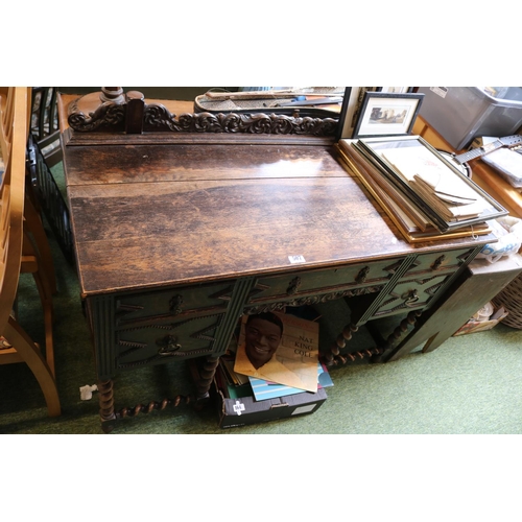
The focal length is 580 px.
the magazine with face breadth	0.33m
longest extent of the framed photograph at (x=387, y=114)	0.27m
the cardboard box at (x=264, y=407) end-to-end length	0.41m
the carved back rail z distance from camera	2.00m
